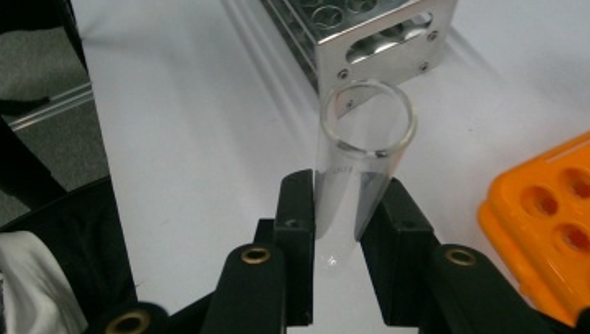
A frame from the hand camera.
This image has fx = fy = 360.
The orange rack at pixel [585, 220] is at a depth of 0.168 m.
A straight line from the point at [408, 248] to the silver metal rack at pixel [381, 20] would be 0.181 m long.
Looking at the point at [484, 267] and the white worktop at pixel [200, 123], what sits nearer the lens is the point at [484, 267].
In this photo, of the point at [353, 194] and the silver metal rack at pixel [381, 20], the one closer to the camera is the point at [353, 194].
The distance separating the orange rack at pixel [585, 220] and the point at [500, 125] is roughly 0.100 m.
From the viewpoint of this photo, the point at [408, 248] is 0.073 m away.
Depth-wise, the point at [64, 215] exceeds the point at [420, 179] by 0.161 m.
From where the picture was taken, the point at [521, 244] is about 0.175 m away.
